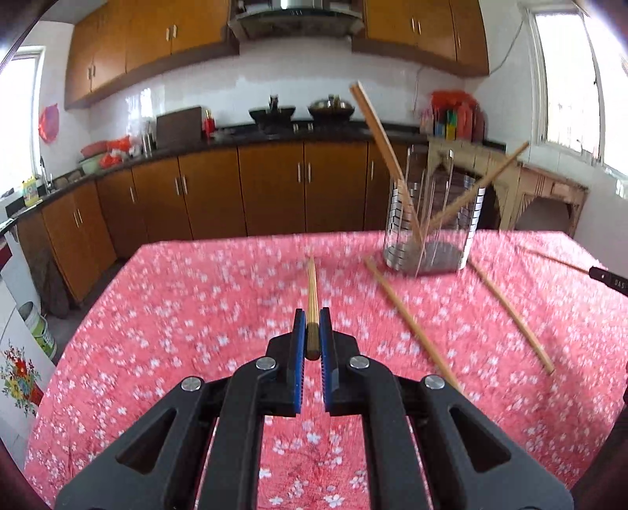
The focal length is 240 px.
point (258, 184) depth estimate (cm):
134.8
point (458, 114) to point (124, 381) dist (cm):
218.8
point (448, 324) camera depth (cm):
23.9
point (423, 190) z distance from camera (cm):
27.7
